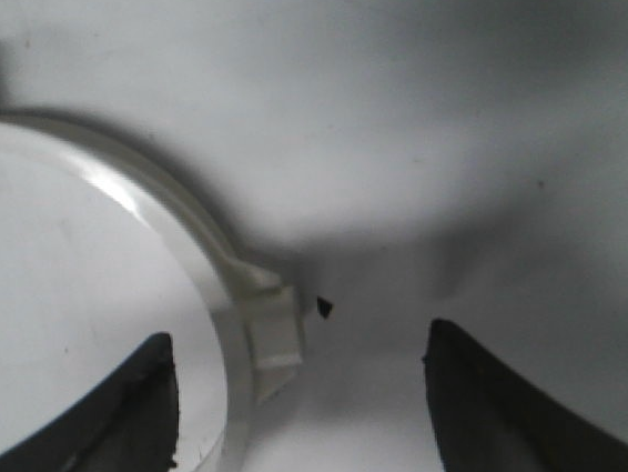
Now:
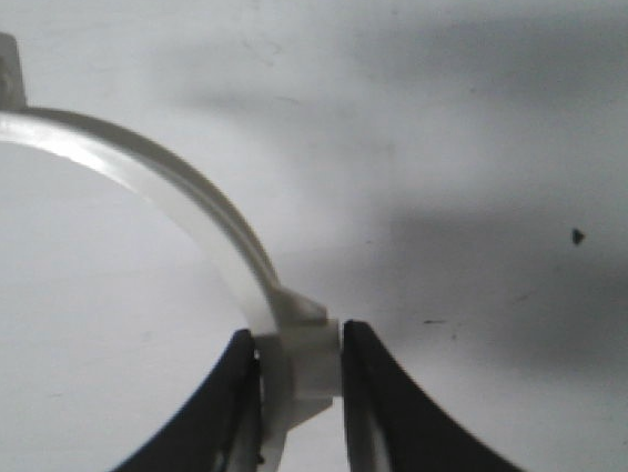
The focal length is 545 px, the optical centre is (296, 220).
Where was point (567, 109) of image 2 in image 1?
[284, 150]
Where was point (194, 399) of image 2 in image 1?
on the gripper
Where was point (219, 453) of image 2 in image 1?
on the gripper
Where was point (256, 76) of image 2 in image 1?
out of view
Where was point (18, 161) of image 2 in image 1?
out of view
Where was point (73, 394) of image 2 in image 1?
out of view
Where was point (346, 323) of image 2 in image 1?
on the gripper
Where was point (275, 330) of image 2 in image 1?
moved
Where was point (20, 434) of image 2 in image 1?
out of view
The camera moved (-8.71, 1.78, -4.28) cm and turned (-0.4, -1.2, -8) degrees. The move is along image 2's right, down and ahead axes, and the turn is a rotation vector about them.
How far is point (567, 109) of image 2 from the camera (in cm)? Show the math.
In image 1: (284, 150)
Lens distortion: small
Corrected for the turn = (284, 150) rotated by (0.4, 1.2, 8) degrees = (306, 146)
Shift in x = 306 - 567 = -261 px
Pixels from centre = 306 - 296 = 10 px
Depth = (focal length * move right - pixels from centre * move ahead) / shift = (545 * (-8.71) - 10 * (-4.28)) / (-261) = (-4746.95 - (-42.8)) / (-261) = -4704.15 / (-261) = 18.0 cm
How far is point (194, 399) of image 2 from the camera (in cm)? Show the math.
In image 1: it moves with the camera, so can't triangulate
Depth by eye: about 8.5 cm
